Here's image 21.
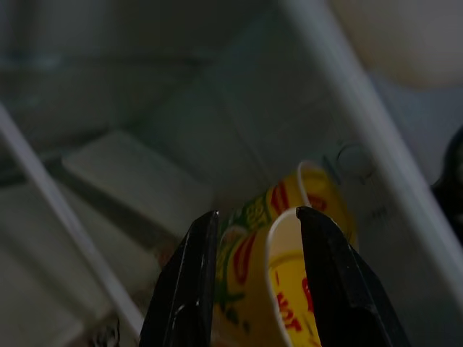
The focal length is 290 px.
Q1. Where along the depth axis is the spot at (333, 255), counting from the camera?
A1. about 3.0 in

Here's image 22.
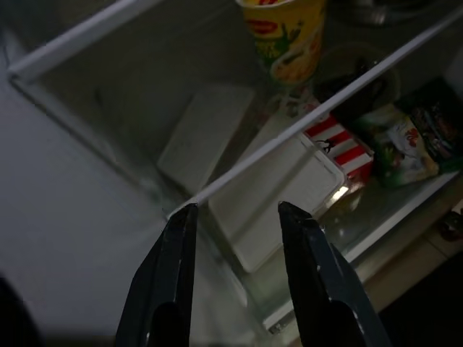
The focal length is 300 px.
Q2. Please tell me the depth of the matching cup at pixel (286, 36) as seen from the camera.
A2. about 10.3 in

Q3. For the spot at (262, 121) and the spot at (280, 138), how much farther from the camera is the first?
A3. about 6.5 in

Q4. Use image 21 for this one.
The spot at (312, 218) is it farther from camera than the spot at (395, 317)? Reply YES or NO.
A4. YES

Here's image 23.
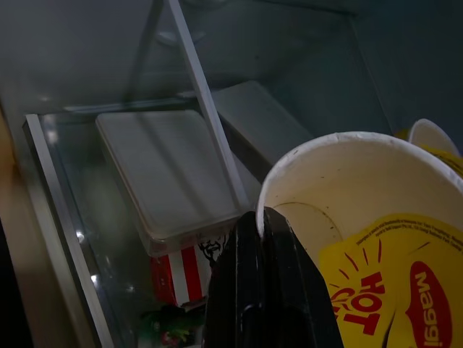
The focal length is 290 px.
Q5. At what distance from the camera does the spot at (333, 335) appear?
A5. about 2.4 in

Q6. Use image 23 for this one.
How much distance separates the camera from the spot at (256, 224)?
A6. about 3.5 in

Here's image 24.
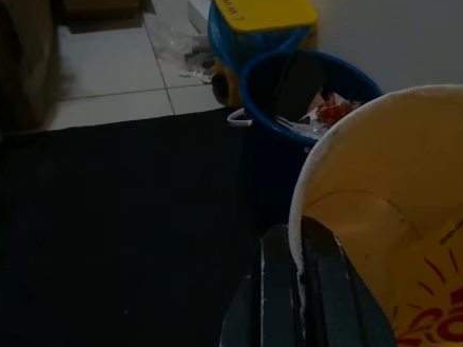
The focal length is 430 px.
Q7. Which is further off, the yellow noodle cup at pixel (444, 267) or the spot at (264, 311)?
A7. the yellow noodle cup at pixel (444, 267)

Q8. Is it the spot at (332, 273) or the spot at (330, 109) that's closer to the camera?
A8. the spot at (332, 273)

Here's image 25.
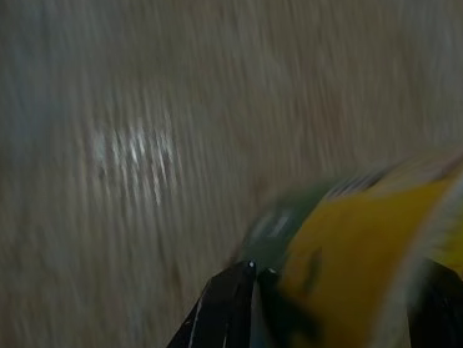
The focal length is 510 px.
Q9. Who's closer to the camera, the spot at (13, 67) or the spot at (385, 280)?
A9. the spot at (385, 280)

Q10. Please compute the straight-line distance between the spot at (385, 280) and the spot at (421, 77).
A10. about 7.1 in

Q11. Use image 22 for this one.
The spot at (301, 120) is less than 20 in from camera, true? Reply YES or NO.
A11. YES

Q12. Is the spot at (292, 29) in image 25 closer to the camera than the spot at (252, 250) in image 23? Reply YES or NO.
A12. NO

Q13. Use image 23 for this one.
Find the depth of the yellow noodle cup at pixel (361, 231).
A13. about 5.4 in

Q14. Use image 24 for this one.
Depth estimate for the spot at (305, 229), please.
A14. about 3.6 in

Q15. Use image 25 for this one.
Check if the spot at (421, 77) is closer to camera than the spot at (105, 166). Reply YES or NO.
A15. NO

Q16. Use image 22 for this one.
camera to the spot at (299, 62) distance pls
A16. about 11.5 in

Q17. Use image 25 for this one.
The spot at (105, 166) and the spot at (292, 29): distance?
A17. about 4.0 in

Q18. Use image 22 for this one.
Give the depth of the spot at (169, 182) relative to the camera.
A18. about 21.2 in

